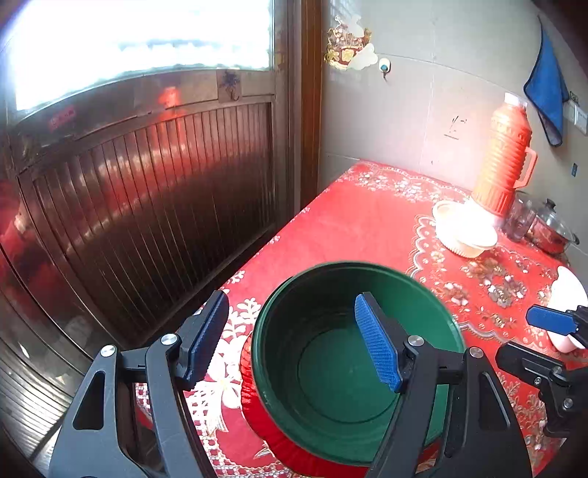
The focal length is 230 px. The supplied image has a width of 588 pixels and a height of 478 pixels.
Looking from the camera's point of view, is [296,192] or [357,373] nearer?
[357,373]

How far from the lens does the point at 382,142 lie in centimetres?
67.2

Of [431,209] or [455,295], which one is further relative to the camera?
[431,209]

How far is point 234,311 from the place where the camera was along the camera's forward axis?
25.0 cm

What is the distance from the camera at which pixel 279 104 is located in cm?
58.4

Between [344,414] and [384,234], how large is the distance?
307 mm

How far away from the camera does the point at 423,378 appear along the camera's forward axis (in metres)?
0.053

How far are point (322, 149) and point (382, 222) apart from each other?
0.501 metres

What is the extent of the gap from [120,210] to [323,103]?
0.713 metres

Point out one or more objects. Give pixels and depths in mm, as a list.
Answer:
- green bowl (352,367): 169 mm

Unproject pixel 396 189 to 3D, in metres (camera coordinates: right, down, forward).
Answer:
(0.273, -0.132, 0.534)

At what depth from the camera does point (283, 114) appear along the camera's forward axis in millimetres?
623

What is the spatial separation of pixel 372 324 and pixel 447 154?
2.437 feet

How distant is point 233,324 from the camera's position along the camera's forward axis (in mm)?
236

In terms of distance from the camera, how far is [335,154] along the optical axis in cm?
78.4

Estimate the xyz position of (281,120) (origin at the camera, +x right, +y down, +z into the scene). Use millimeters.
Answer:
(-31, -369, 625)

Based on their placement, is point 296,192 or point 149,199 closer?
point 149,199

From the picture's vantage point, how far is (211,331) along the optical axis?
3.43 inches
